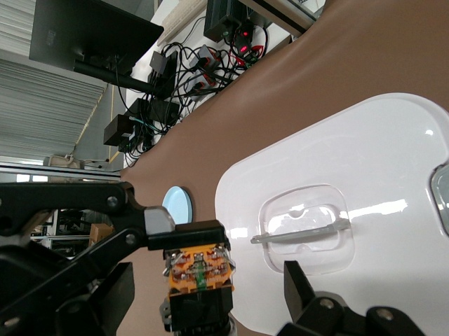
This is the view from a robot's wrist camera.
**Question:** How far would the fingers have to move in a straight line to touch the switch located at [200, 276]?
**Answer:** around 0.037 m

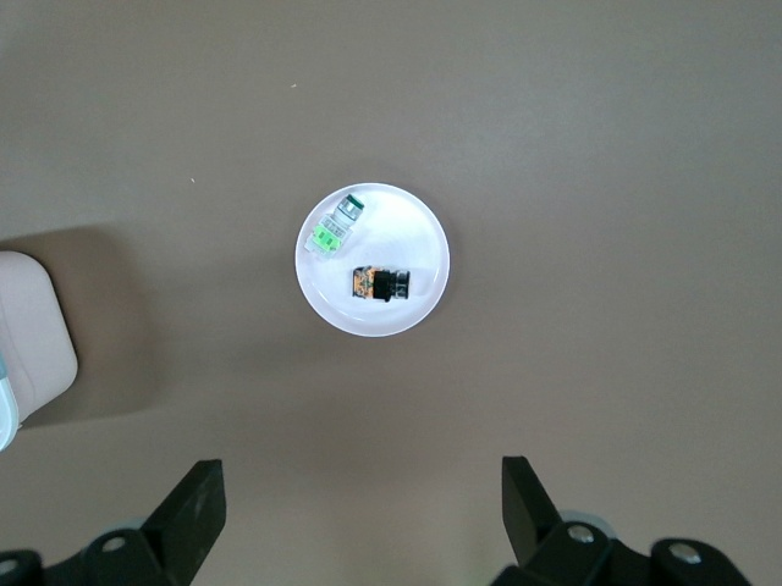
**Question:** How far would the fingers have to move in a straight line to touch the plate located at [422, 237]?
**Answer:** around 0.423 m

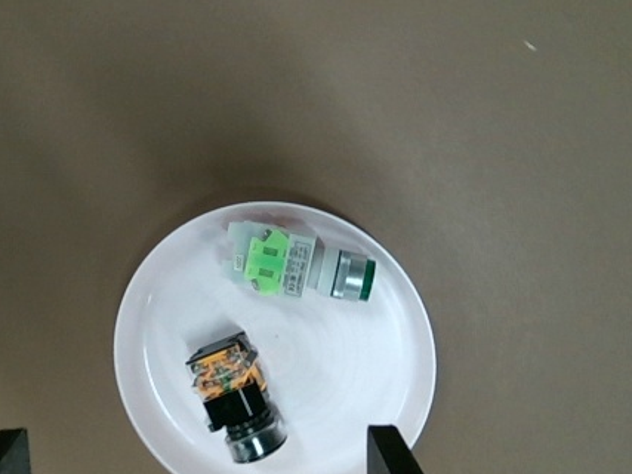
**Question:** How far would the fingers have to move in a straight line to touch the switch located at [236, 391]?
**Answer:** around 0.159 m

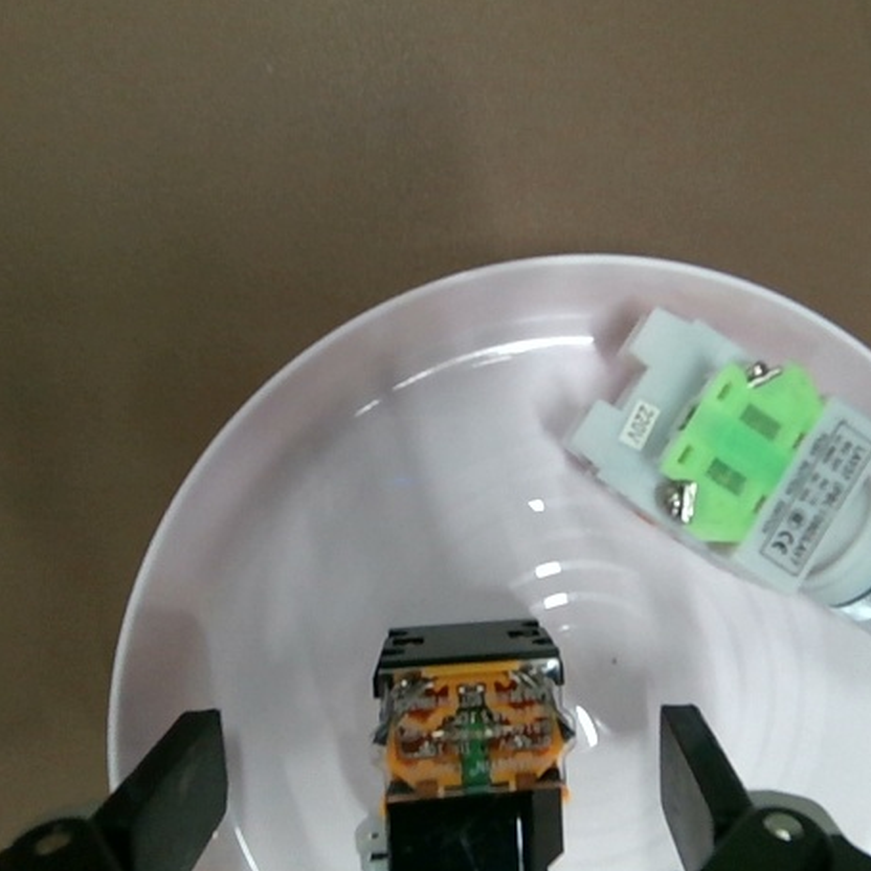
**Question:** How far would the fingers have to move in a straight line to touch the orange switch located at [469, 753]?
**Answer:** around 0.034 m

